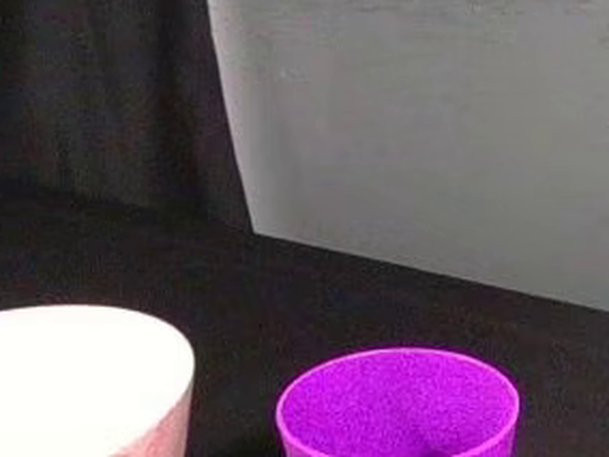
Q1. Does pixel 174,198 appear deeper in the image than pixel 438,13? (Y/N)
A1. Y

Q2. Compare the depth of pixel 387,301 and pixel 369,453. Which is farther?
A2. pixel 387,301

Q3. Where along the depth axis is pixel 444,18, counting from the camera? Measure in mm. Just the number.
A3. 816

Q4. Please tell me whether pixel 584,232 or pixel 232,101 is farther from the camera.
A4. pixel 232,101

